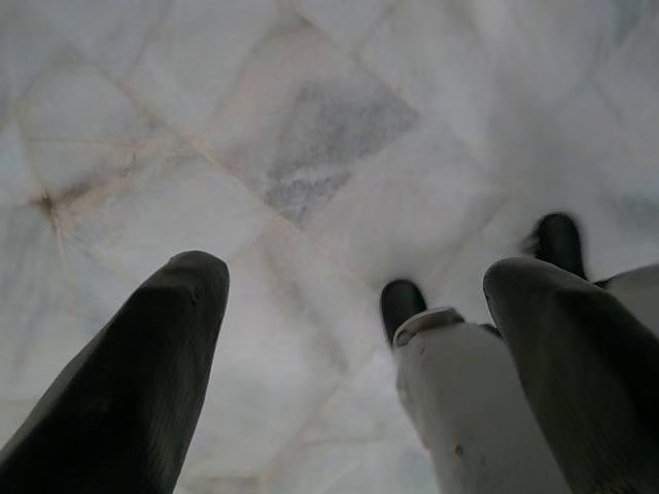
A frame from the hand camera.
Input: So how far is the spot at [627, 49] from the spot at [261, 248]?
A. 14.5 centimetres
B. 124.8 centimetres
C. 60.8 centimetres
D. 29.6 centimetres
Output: C.
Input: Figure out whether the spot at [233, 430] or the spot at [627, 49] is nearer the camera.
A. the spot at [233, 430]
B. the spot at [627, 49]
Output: B.
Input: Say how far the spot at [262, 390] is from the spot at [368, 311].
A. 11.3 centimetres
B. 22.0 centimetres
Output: B.
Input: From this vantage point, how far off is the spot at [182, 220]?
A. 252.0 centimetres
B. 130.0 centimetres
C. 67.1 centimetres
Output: C.
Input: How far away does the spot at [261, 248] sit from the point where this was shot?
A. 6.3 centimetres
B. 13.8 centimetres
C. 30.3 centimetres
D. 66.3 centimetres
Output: D.
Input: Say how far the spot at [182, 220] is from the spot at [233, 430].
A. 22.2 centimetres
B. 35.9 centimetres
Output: B.
